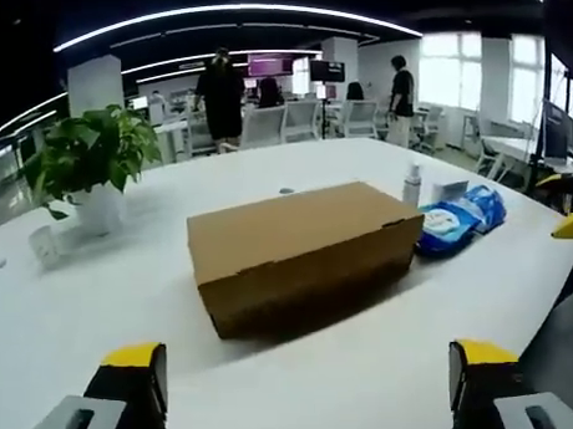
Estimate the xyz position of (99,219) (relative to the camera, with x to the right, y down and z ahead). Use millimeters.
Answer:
(-451, 4, 513)

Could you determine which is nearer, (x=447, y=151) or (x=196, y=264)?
(x=196, y=264)

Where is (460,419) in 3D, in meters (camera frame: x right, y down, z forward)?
(0.056, 0.068, 0.052)

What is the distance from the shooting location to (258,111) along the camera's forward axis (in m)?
2.058

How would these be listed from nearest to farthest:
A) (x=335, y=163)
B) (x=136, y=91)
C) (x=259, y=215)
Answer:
(x=259, y=215) → (x=335, y=163) → (x=136, y=91)

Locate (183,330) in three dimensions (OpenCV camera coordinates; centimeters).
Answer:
(-13.2, 14.2, 28.9)

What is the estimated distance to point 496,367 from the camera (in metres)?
0.060

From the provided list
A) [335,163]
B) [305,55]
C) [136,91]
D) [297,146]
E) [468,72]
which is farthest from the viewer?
[305,55]

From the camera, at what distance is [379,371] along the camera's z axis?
22.1 centimetres

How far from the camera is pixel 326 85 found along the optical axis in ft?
12.562

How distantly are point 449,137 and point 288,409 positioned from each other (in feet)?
18.446

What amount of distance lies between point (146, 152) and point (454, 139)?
5420 millimetres

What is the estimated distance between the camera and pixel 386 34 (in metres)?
5.041

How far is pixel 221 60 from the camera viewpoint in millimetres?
2479

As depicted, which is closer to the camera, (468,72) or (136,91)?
(468,72)

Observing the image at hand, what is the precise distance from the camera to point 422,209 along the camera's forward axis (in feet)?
1.516

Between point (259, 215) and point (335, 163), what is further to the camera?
point (335, 163)

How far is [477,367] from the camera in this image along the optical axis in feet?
0.212

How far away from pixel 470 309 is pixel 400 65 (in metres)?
3.861

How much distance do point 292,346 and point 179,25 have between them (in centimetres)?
573.7

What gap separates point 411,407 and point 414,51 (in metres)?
6.646

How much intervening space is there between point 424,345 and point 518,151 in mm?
2191

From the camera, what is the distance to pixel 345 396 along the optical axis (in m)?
0.201
